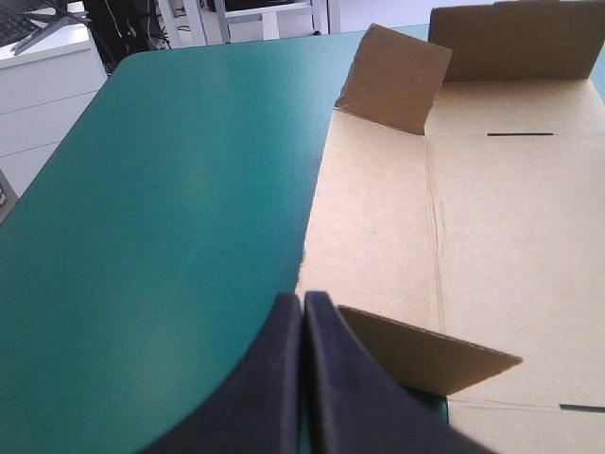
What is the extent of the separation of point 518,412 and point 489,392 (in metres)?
0.01

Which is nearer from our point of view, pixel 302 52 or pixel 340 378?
pixel 340 378

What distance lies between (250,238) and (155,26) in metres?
2.03

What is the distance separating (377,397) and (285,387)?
0.048 feet

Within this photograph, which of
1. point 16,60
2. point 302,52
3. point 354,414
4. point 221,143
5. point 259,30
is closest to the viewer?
point 354,414

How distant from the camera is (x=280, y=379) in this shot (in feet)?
0.26

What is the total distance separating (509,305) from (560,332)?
28 millimetres

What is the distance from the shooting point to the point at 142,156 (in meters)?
0.47

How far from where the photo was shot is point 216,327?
0.30 metres

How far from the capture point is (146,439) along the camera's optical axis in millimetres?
253

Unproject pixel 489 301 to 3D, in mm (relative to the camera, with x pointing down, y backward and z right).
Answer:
(56, -269, 109)

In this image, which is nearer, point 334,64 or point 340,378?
point 340,378

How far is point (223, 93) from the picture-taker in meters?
0.57

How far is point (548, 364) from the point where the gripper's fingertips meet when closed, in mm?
191

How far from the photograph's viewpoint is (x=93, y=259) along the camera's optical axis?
362 mm

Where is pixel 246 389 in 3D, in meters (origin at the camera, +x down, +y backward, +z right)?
(0.030, -0.075, -0.008)

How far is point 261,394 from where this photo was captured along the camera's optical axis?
0.07m

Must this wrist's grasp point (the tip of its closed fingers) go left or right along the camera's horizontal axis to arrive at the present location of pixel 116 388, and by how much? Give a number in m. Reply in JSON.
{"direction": "left", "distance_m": 0.108}

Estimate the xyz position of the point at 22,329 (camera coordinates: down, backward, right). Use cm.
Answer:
(8.4, -31.7, -18.5)

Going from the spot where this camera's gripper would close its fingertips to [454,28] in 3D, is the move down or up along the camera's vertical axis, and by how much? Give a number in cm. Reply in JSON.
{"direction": "up", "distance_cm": 17.7}

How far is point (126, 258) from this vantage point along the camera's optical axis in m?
0.36

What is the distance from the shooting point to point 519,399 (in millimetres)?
239

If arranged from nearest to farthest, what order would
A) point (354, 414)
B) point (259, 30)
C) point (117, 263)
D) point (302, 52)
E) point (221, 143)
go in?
point (354, 414)
point (117, 263)
point (221, 143)
point (302, 52)
point (259, 30)

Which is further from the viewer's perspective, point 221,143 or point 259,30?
point 259,30

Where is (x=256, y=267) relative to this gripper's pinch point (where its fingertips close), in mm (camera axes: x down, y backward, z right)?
(15, -222, -32)

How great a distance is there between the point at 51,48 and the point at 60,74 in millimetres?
77

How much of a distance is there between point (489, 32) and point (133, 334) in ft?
1.20
